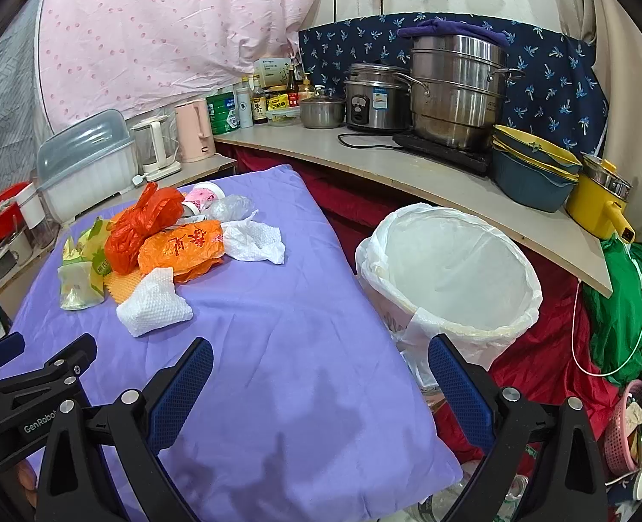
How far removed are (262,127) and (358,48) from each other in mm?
579

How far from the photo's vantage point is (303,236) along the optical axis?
0.42 metres

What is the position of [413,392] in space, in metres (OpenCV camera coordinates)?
(0.089, 0.126, 0.221)

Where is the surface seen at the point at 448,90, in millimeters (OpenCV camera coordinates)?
(306, -413, 491)

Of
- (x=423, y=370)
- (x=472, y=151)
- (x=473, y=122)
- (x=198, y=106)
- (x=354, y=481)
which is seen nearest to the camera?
(x=354, y=481)

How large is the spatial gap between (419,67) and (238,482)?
83.2 cm

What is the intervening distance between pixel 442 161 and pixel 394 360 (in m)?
0.58

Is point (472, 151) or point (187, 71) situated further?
point (187, 71)

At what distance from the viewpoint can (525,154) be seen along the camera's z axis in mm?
375

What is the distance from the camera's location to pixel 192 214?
0.43 m

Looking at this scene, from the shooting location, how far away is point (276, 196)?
0.53 m

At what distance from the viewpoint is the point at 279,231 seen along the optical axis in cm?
38.8

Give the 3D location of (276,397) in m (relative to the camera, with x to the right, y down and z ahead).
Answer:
(-0.040, 0.124, 0.217)

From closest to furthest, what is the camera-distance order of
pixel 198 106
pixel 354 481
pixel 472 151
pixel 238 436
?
pixel 354 481 → pixel 238 436 → pixel 472 151 → pixel 198 106

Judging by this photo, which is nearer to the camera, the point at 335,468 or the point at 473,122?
the point at 335,468

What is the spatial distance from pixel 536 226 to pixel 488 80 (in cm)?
37.2

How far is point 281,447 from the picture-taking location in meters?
0.18

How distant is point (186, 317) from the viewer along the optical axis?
0.901ft

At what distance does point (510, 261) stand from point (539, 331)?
0.33m

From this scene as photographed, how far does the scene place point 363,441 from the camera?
18.4 centimetres

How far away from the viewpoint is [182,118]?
2.595ft

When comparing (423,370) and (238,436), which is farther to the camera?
(423,370)

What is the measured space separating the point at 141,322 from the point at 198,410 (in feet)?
0.37
